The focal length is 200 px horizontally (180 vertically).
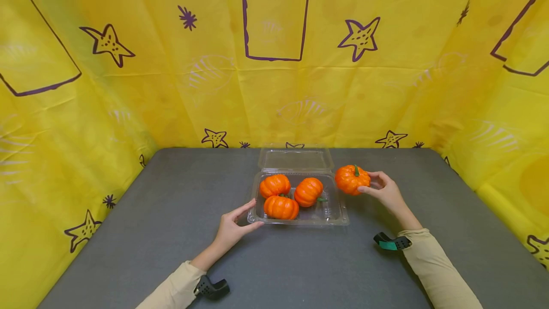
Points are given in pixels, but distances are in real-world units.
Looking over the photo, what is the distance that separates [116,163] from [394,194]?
0.715m

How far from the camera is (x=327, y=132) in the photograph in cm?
69.2

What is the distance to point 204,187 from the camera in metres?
0.595

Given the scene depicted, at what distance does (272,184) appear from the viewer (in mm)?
504

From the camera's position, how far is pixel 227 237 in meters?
0.421

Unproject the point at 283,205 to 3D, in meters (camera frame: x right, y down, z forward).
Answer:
(0.014, 0.131, 0.455)

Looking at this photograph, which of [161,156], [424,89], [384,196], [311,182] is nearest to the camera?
[384,196]

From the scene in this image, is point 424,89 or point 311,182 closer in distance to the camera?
point 311,182

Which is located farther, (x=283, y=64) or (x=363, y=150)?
(x=363, y=150)

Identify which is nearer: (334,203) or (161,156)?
(334,203)

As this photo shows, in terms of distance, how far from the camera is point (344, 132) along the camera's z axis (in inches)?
27.17

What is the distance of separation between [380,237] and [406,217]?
7.2 centimetres

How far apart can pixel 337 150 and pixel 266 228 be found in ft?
1.284

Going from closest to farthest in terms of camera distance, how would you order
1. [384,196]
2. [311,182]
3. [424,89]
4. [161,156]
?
1. [384,196]
2. [311,182]
3. [424,89]
4. [161,156]

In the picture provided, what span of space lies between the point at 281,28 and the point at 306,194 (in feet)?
1.440

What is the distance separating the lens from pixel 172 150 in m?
0.731

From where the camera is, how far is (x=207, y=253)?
405 mm

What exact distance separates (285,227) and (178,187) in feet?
1.118

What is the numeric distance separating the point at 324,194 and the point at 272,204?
17.8cm

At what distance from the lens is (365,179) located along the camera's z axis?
18.49 inches

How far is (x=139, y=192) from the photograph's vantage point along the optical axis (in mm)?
586

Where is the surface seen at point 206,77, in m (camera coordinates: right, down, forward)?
(-0.203, -0.242, 0.568)

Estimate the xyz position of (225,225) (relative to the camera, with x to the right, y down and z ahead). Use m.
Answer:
(-0.113, 0.171, 0.427)
